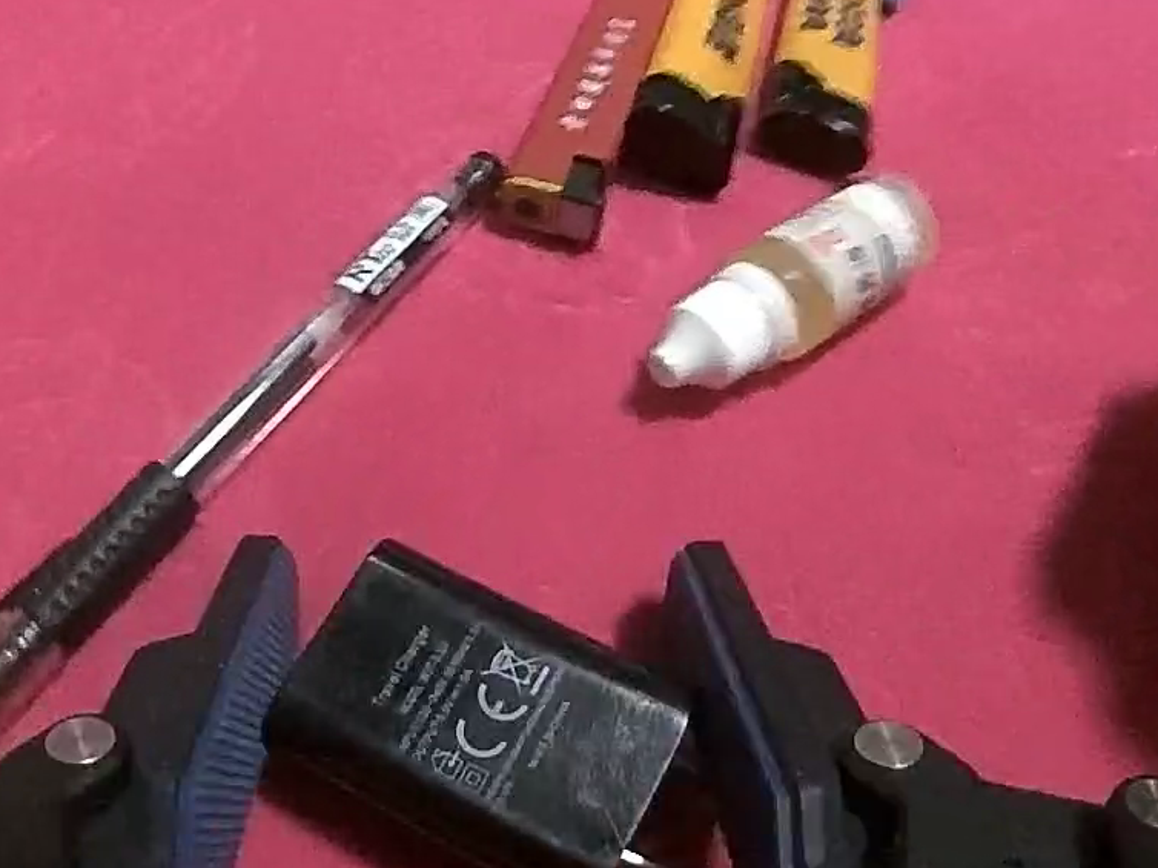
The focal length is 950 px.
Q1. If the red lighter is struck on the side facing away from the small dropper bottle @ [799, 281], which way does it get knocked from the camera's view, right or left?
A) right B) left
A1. A) right

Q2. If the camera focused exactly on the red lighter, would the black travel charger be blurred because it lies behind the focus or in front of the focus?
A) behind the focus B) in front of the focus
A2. B) in front of the focus

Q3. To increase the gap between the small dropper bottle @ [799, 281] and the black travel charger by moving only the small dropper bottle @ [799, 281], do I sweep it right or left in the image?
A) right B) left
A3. A) right

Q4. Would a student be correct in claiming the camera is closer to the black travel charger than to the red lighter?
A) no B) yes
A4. B) yes

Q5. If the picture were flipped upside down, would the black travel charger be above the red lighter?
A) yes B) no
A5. A) yes

